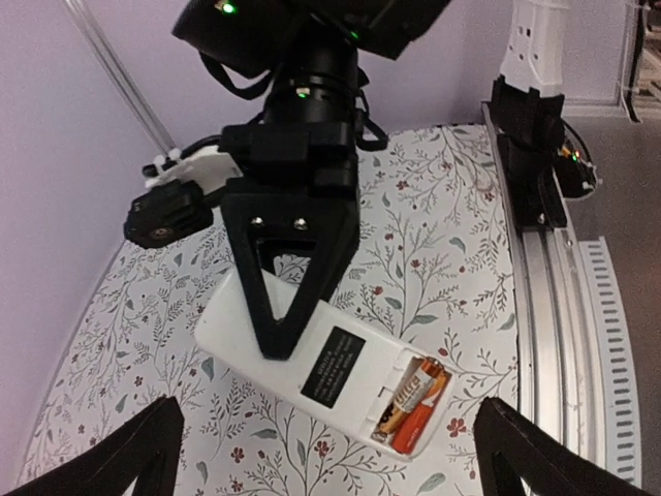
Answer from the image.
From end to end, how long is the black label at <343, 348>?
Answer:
4 centimeters
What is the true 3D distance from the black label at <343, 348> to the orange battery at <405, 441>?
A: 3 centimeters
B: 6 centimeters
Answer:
B
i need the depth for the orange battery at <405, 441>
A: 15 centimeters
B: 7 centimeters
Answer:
A
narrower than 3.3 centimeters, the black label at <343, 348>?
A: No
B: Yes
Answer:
B
